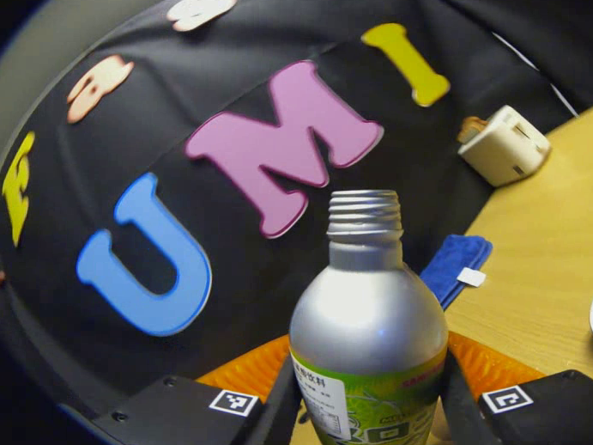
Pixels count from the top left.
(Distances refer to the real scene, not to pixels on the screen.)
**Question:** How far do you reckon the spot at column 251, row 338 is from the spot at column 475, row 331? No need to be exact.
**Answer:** Just about 36 cm.

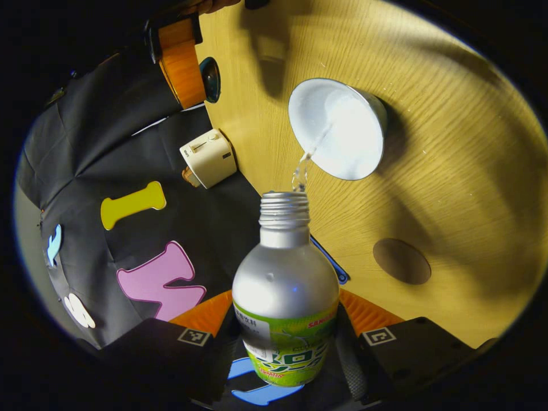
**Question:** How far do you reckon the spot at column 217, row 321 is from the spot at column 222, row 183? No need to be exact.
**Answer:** Just about 55 cm.

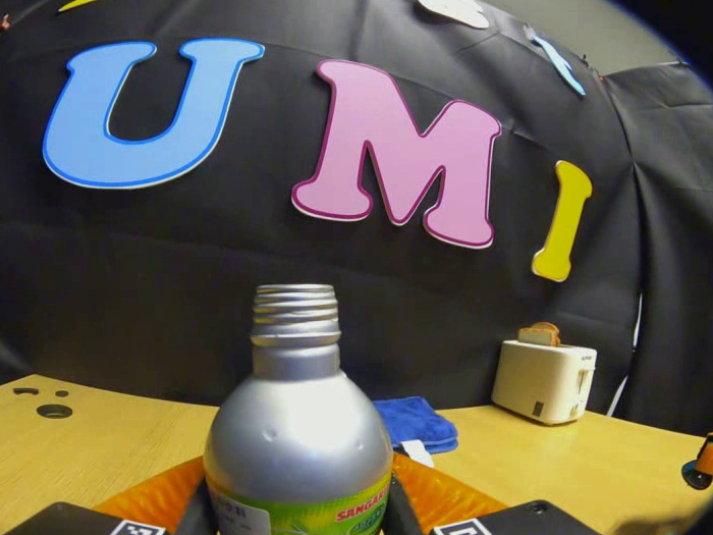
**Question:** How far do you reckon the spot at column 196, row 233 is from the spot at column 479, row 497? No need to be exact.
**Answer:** Just about 35 cm.

